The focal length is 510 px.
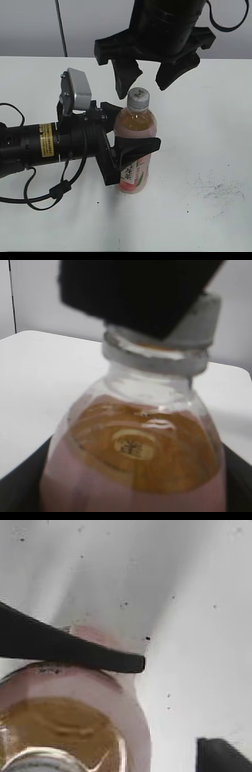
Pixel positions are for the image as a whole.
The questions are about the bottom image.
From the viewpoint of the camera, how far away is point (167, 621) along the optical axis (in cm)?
32.6

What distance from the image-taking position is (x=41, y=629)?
0.17 meters

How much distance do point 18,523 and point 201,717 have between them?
0.17 meters

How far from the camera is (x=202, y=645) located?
32.7 centimetres

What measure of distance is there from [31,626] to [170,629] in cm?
16.7

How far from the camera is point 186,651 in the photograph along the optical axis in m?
0.33

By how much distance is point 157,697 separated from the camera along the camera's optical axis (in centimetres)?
33.2

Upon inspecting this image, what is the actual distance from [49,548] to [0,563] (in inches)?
1.28

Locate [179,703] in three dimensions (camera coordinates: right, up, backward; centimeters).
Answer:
(3.4, -3.7, -33.3)

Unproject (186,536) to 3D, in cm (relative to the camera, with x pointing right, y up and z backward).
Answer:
(3.6, 6.6, -31.8)

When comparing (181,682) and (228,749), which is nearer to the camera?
(228,749)

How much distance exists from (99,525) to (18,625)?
0.539 feet

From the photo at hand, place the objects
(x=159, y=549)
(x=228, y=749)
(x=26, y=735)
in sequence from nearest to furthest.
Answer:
(x=228, y=749)
(x=26, y=735)
(x=159, y=549)

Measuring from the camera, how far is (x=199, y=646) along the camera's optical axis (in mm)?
328

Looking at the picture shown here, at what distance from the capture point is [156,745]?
13.26 inches

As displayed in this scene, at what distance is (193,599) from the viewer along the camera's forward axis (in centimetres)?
32.3

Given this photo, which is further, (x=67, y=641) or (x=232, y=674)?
(x=232, y=674)

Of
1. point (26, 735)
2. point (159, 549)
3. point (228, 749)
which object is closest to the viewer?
point (228, 749)

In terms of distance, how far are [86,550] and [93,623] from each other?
0.149 ft

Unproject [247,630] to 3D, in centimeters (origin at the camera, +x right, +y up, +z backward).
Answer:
(7.4, 0.9, -32.6)

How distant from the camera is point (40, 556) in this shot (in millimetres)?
320

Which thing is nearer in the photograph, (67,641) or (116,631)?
(67,641)

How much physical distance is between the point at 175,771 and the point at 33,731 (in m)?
0.20
